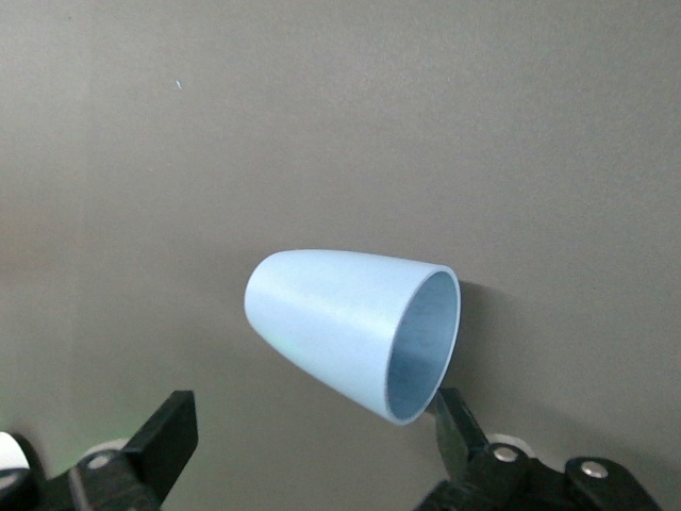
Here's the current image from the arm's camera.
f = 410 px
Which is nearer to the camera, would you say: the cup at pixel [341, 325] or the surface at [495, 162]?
the cup at pixel [341, 325]

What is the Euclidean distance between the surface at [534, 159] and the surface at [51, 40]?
503mm

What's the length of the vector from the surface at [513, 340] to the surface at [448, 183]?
91mm

